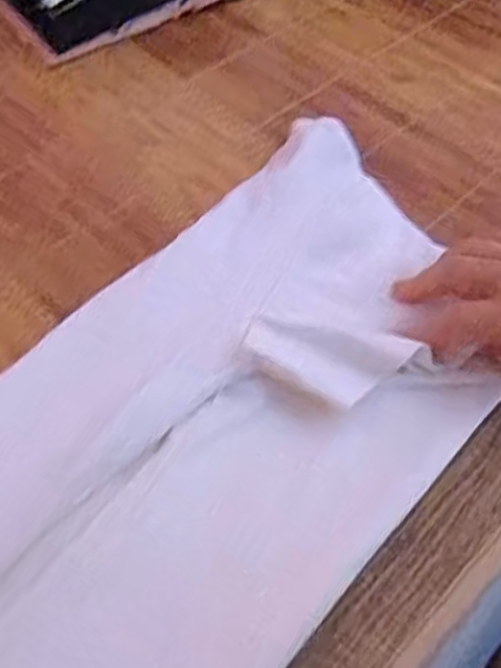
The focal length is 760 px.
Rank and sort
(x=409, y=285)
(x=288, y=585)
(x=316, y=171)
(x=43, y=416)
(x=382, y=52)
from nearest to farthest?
(x=288, y=585)
(x=43, y=416)
(x=409, y=285)
(x=316, y=171)
(x=382, y=52)

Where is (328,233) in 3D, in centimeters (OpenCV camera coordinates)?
(4.7, -6.2, 45.9)

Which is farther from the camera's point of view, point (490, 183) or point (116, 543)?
point (490, 183)

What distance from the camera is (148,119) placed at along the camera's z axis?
1.772ft

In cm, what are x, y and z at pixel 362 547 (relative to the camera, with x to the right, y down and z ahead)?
(5.2, 9.8, 36.3)

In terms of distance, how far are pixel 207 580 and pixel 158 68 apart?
39.0cm

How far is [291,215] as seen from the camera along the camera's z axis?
1.518ft

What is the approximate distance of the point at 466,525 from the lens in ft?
1.255

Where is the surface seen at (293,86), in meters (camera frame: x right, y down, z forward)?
(0.033, -0.191, 0.570)

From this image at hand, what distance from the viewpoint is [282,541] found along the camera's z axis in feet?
1.189

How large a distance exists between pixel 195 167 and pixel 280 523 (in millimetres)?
256

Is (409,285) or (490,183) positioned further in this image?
(490,183)

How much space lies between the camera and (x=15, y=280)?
0.448 m

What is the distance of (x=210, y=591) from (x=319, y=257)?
19.6cm

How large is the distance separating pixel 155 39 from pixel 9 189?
7.79 inches

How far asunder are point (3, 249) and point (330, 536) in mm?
256

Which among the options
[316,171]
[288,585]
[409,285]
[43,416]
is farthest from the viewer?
[316,171]

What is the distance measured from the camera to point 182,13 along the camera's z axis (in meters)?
0.620

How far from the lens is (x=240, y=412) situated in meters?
0.388

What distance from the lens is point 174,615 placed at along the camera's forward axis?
1.123 ft

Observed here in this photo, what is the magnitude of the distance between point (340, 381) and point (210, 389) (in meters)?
0.067

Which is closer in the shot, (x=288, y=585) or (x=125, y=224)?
(x=288, y=585)

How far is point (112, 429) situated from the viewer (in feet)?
1.261
